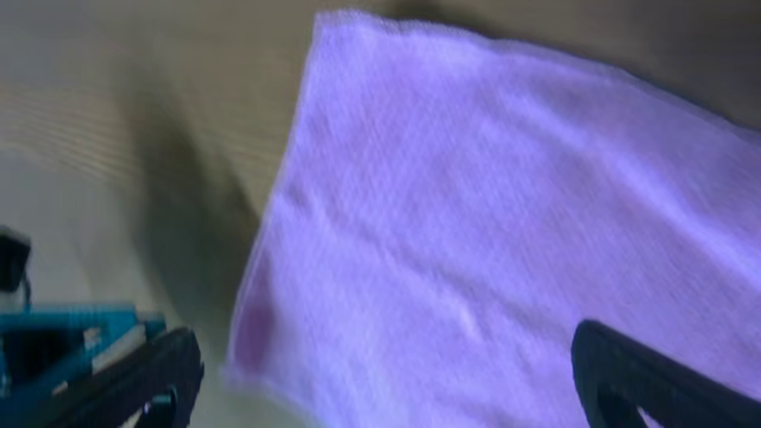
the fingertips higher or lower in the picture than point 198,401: higher
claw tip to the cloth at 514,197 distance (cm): 16.4
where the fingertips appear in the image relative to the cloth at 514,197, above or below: below
